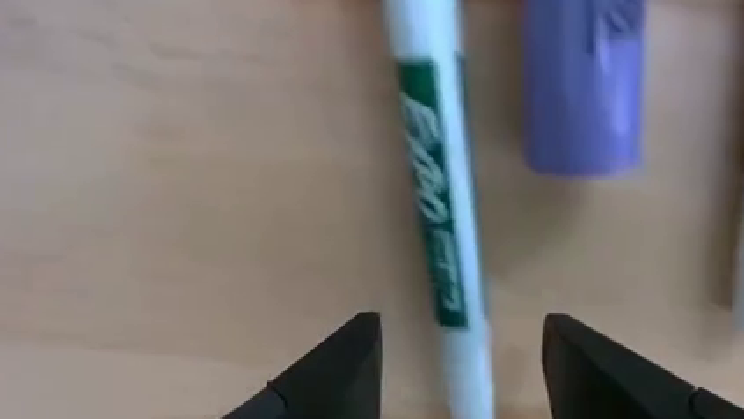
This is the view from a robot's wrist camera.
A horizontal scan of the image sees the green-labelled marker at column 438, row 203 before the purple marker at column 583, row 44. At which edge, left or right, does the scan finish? right
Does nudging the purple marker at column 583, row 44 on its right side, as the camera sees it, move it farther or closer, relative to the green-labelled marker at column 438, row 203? closer
